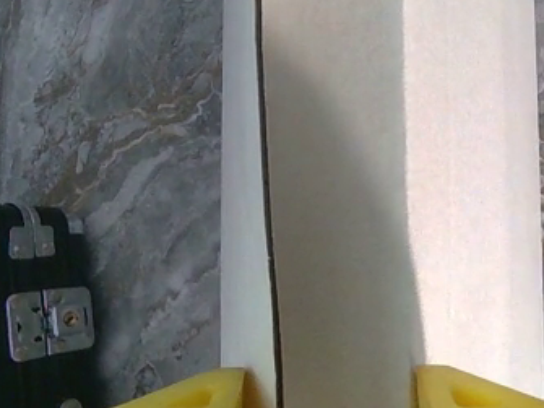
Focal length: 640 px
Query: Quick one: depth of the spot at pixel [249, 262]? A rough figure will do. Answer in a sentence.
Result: It's roughly 4 inches from the lens.
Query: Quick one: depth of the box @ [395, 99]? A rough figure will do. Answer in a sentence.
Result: It's roughly 3 inches from the lens.
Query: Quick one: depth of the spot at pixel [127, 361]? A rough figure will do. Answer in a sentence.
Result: It's roughly 12 inches from the lens.
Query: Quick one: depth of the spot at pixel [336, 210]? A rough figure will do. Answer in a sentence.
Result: It's roughly 3 inches from the lens.
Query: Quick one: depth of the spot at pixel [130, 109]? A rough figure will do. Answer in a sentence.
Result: It's roughly 12 inches from the lens.
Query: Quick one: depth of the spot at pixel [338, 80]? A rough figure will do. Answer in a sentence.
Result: It's roughly 3 inches from the lens.
